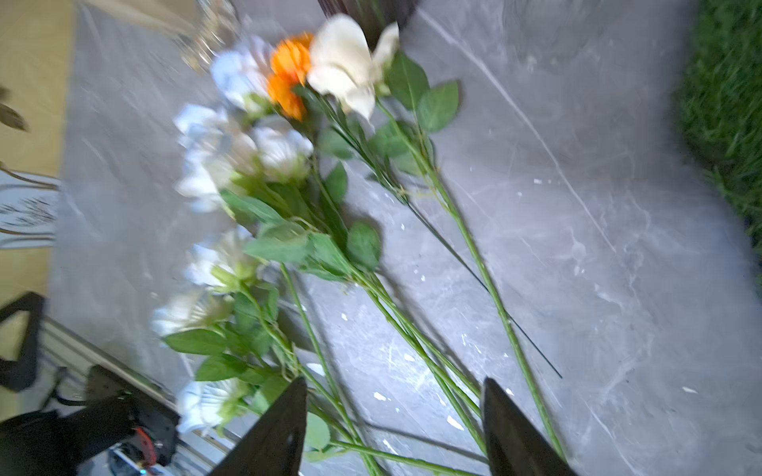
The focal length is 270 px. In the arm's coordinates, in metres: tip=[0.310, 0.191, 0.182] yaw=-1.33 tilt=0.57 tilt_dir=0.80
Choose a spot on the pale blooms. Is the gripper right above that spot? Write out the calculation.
Pale blooms: pixel (206, 164)
Where the gripper would land: (448, 297)
Error right in the picture ≈ -0.192 m
Error up in the picture ≈ 0.111 m
Picture right, in the arm's axes = (cos(yaw), sin(yaw)) = (cos(-1.33), sin(-1.33)) = (0.238, -0.971)
Picture up, in the arm's axes = (-sin(yaw), cos(yaw)) = (0.971, 0.238)
Move = error right * picture right + error up * picture up = -0.192 * (0.238, -0.971) + 0.111 * (0.971, 0.238) = (0.062, 0.213) m
New position = tip + move = (0.310, 0.191) + (0.062, 0.213) = (0.372, 0.404) m
Distance to move = sqrt(0.062^2 + 0.213^2) = 0.222 m
Lined up (within 0.02 m)? 0.222 >= 0.02, so no
